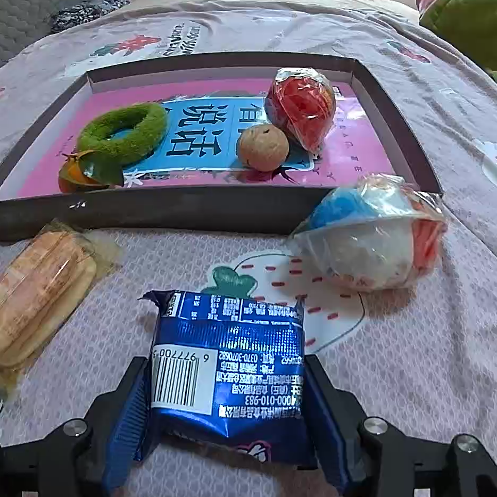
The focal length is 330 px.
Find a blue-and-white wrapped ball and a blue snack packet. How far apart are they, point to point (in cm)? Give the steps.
Blue-and-white wrapped ball: at (373, 241), depth: about 11.3 cm
Blue snack packet: at (230, 365), depth: about 10.0 cm
Offset in the image plane: about 6.8 cm
Depth offset = 11.3 - 10.0 = 1.3 cm
Straight-line distance = sqrt(offset in the image plane^2 + depth offset^2) = sqrt(6.8^2 + 1.3^2) = 6.9 cm
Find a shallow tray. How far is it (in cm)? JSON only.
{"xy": [143, 216], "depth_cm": 17.2}
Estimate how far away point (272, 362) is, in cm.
10.1
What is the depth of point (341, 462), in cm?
6.6
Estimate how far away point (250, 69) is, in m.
0.287
